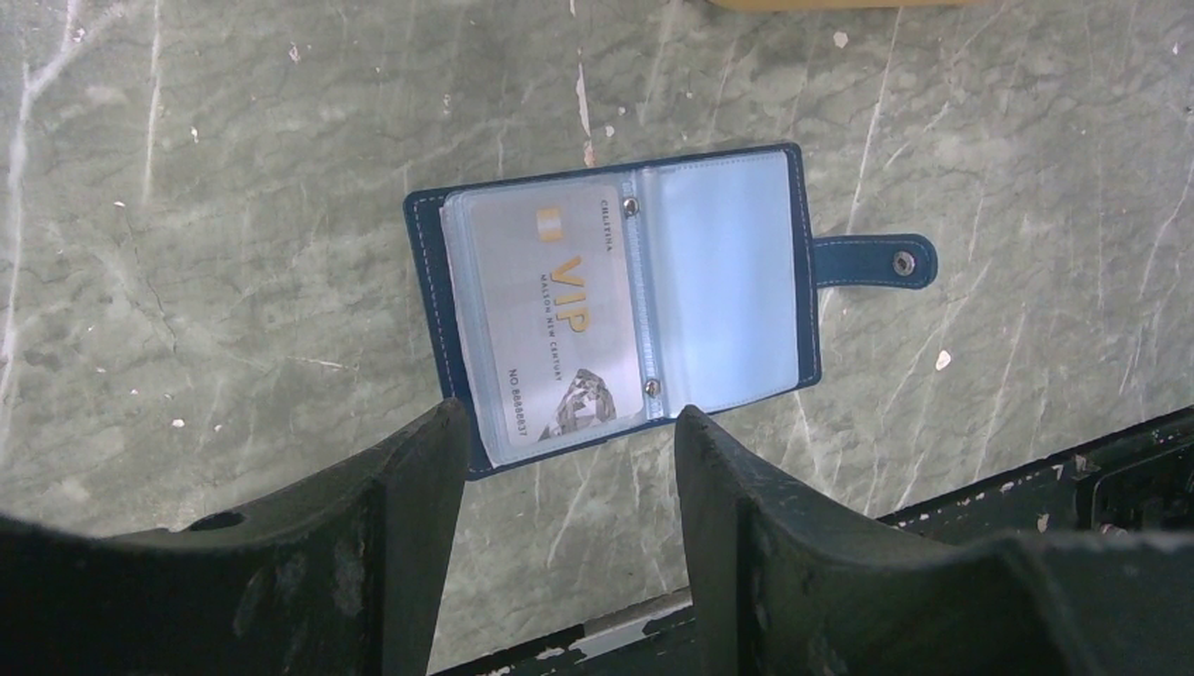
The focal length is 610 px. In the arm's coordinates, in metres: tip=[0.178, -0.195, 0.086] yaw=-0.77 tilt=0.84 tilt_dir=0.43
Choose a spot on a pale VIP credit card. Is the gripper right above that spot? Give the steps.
Pale VIP credit card: pixel (545, 228)
Where the gripper would land: (506, 369)
Error right in the picture ~ 0.013 m
Error up in the picture ~ 0.048 m
Picture right, in the arm's axes = (cos(yaw), sin(yaw)) = (cos(-0.77), sin(-0.77)) = (0.718, -0.696)
Picture up, in the arm's axes = (-sin(yaw), cos(yaw)) = (0.696, 0.718)
Move = error right * picture right + error up * picture up = 0.013 * (0.718, -0.696) + 0.048 * (0.696, 0.718) = (0.043, 0.025) m
Goal = tip + move = (0.178, -0.195) + (0.043, 0.025) = (0.221, -0.170) m
Distance to move = sqrt(0.043**2 + 0.025**2) = 0.050 m
Lined up (within 0.02 m)? 0.050 >= 0.02, so no
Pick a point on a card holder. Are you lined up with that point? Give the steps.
Card holder: pixel (620, 280)
Where the gripper would land: (506, 369)
Error right in the picture ~ 0.041 m
Error up in the picture ~ 0.030 m
Picture right, in the arm's axes = (cos(yaw), sin(yaw)) = (cos(-0.77), sin(-0.77)) = (0.718, -0.696)
Picture up, in the arm's axes = (-sin(yaw), cos(yaw)) = (0.696, 0.718)
Move = error right * picture right + error up * picture up = 0.041 * (0.718, -0.696) + 0.030 * (0.696, 0.718) = (0.050, -0.007) m
Goal = tip + move = (0.178, -0.195) + (0.050, -0.007) = (0.228, -0.202) m
Distance to move = sqrt(0.050**2 + (-0.007)**2) = 0.050 m
Lined up (within 0.02 m)? 0.050 >= 0.02, so no
